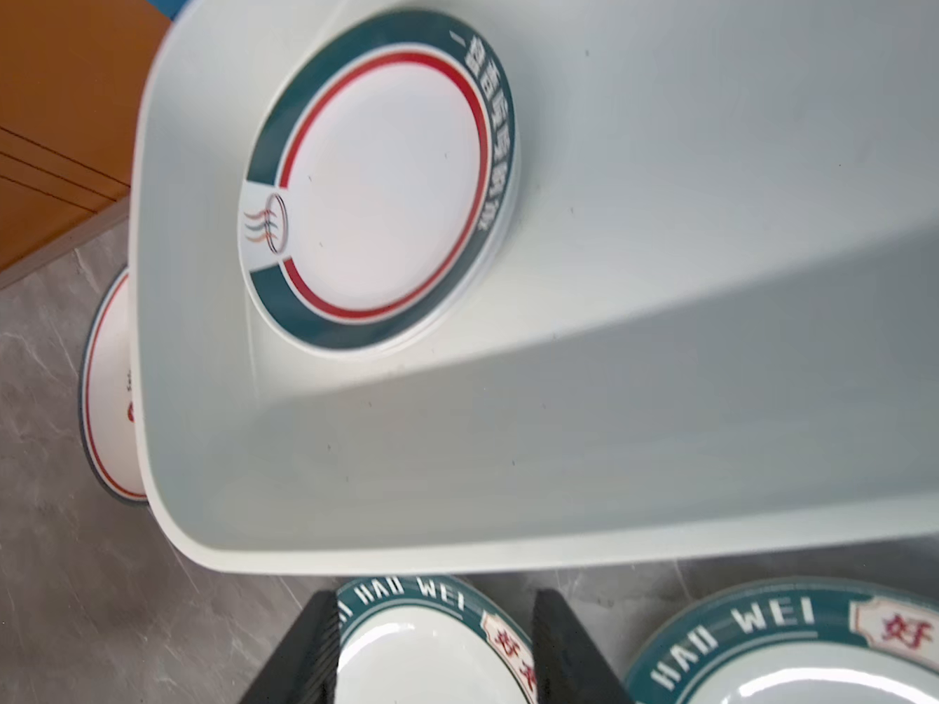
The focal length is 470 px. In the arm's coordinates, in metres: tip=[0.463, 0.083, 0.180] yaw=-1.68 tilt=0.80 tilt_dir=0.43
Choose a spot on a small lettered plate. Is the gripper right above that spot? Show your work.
Small lettered plate: at (377, 178)
Spot straight below the gripper: (530, 548)
Error right in the picture ~ -0.105 m
Error up in the picture ~ 0.183 m
Picture right, in the arm's axes = (cos(yaw), sin(yaw)) = (cos(-1.68), sin(-1.68)) = (-0.109, -0.994)
Picture up, in the arm's axes = (-sin(yaw), cos(yaw)) = (0.994, -0.109)
Move = error right * picture right + error up * picture up = -0.105 * (-0.109, -0.994) + 0.183 * (0.994, -0.109) = (0.193, 0.084) m
Goal = tip + move = (0.463, 0.083) + (0.193, 0.084) = (0.656, 0.167) m
Length of the move = sqrt(0.193**2 + 0.084**2) = 0.210 m
Lined up (within 0.02 m)? 0.210 >= 0.02, so no
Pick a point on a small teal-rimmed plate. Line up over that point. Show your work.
Small teal-rimmed plate: at (797, 678)
Spot straight below the gripper: (530, 548)
Error right in the picture ~ 0.078 m
Error up in the picture ~ -0.054 m
Picture right, in the arm's axes = (cos(yaw), sin(yaw)) = (cos(-1.68), sin(-1.68)) = (-0.109, -0.994)
Picture up, in the arm's axes = (-sin(yaw), cos(yaw)) = (0.994, -0.109)
Move = error right * picture right + error up * picture up = 0.078 * (-0.109, -0.994) + (-0.054) * (0.994, -0.109) = (-0.062, -0.072) m
Goal = tip + move = (0.463, 0.083) + (-0.062, -0.072) = (0.401, 0.011) m
Length of the move = sqrt((-0.062)**2 + (-0.072)**2) = 0.095 m
Lined up already (within 0.02 m)? 0.095 >= 0.02, so no
